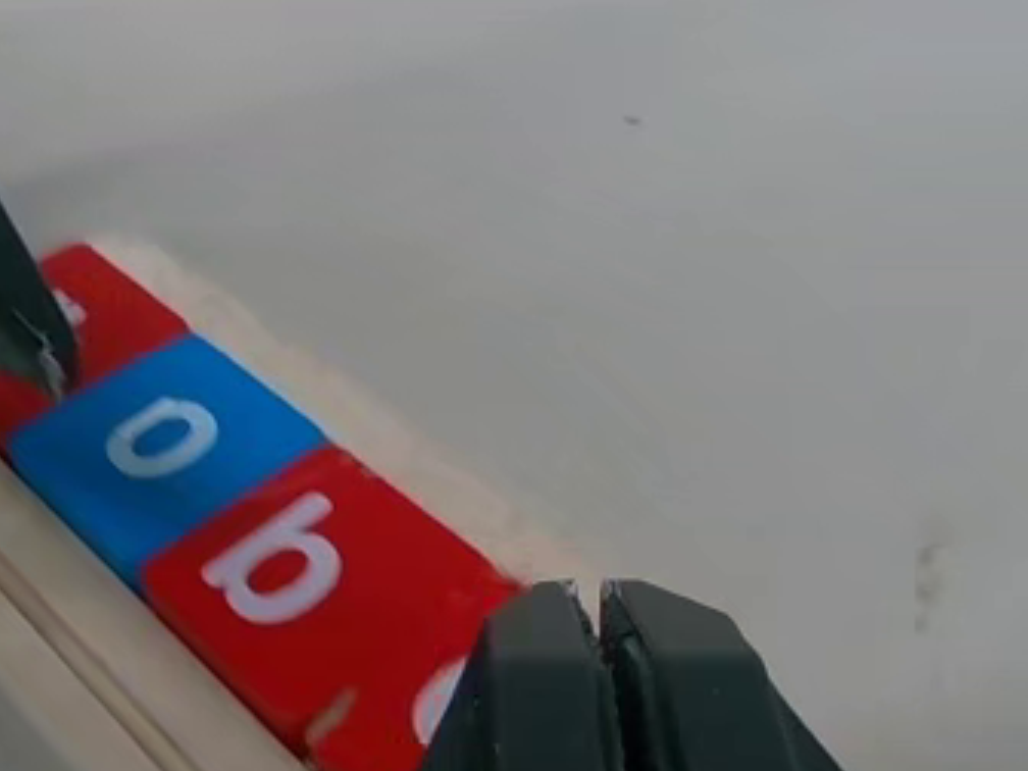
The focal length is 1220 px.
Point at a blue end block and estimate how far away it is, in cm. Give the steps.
Location: (182, 429)
Edge pixels: (61, 519), (252, 377)
Size in the image = sqrt((252 - 61)^2 + (519 - 377)^2) = 238 px
True size: about 3.2 cm
Depth = focal length * true size / size in the image = 1220 * 3.2 / 238 = 16.4 cm
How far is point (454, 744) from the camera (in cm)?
7.6
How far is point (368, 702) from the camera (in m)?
0.13
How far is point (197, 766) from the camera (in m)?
0.13
